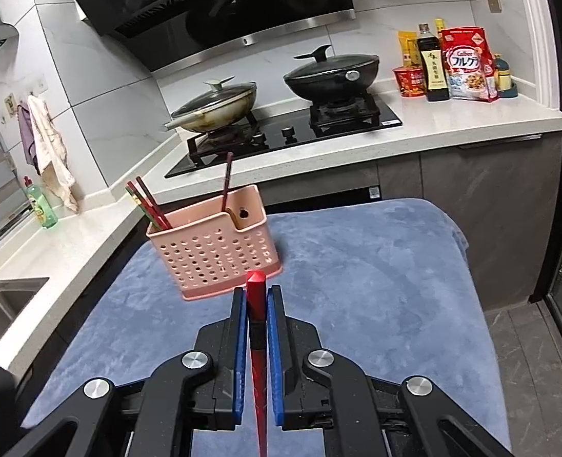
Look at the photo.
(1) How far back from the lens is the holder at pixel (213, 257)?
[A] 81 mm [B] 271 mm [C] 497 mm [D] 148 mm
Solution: [C] 497 mm
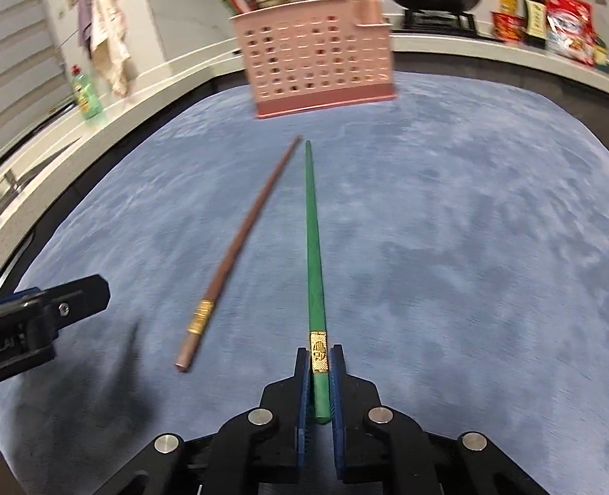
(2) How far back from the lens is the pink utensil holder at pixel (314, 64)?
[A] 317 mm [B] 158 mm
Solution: [A] 317 mm
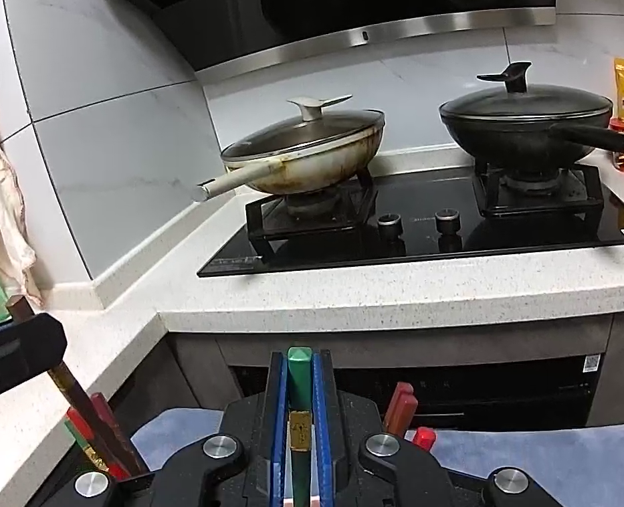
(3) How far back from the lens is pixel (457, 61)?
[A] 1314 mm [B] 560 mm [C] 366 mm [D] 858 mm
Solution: [D] 858 mm
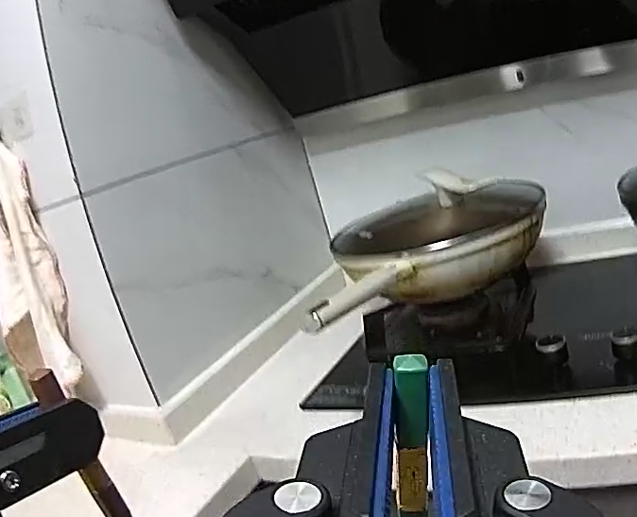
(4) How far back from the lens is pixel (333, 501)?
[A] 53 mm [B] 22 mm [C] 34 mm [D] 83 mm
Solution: [D] 83 mm
